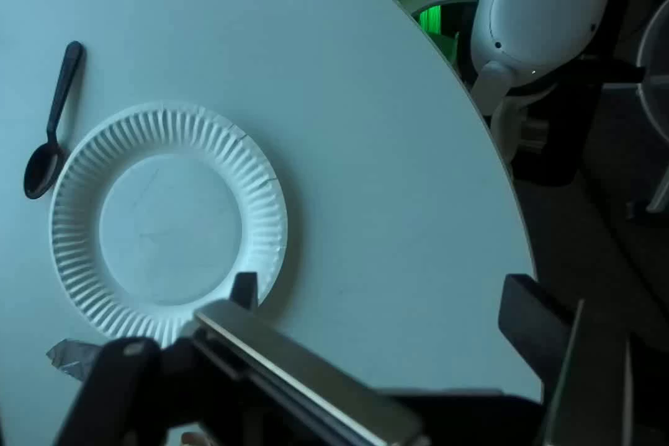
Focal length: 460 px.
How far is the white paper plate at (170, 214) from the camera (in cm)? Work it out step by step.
True span ≈ 22.5 cm
Edges: (56, 269), (272, 169)
Apparent span = √((272 - 56)² + (269 - 169)²) = 238 px
Distance = focal length · true span / apparent span = 460 · 22.5 / 238 = 43.5 cm
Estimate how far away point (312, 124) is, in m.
0.407
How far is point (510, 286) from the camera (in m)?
0.156
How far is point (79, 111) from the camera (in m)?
0.446
